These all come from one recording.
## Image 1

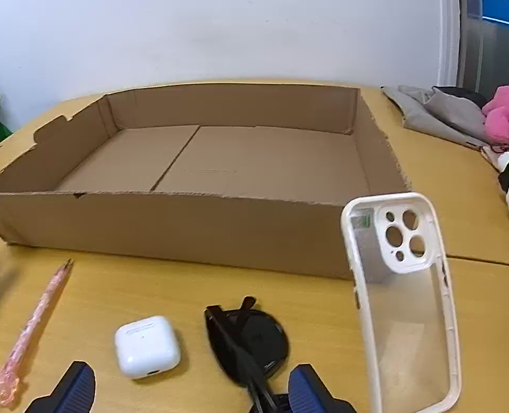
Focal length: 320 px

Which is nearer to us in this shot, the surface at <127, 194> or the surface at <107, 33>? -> The surface at <127, 194>.
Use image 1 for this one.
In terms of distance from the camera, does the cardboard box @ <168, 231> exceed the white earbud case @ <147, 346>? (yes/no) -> Yes.
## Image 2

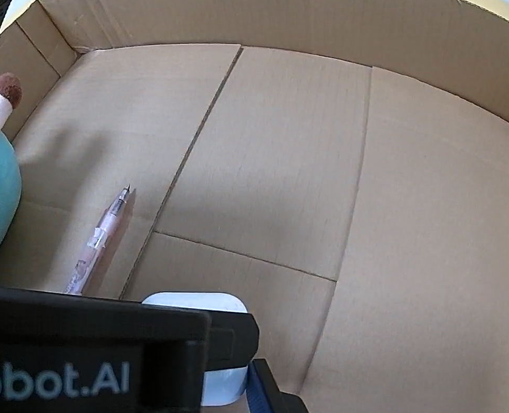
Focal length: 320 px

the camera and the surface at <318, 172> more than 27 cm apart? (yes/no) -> No.
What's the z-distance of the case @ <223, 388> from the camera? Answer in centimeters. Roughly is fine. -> 10 cm.
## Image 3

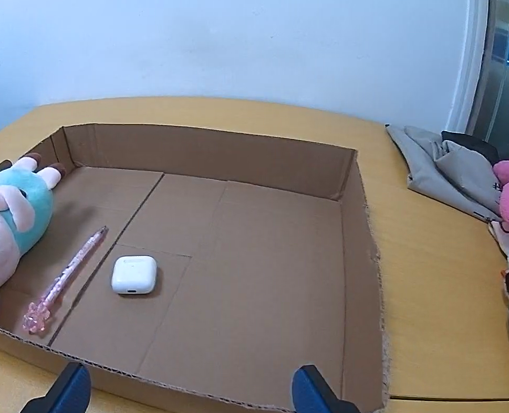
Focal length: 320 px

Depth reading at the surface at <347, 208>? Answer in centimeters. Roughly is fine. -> 41 cm.
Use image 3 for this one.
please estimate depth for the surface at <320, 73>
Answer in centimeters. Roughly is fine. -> 77 cm.
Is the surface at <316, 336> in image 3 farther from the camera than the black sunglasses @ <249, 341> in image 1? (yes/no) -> Yes.
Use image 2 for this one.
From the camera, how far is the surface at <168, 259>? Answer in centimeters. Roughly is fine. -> 15 cm.
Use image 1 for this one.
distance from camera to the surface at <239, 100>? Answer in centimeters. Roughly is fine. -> 52 cm.
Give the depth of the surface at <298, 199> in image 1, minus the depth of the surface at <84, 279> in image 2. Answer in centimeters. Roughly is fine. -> 21 cm.
